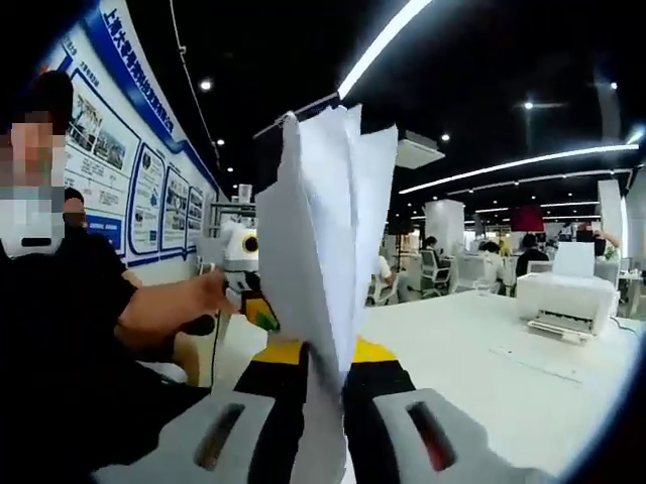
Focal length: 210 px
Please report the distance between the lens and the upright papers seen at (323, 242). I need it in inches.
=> Looks like 3.7 in.
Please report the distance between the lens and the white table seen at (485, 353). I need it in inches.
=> Looks like 12.9 in.
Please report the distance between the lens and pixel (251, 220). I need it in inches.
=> Looks like 189.2 in.
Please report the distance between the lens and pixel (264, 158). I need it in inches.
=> Looks like 40.3 in.
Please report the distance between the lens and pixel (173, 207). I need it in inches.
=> Looks like 94.0 in.
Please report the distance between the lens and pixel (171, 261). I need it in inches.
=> Looks like 94.4 in.
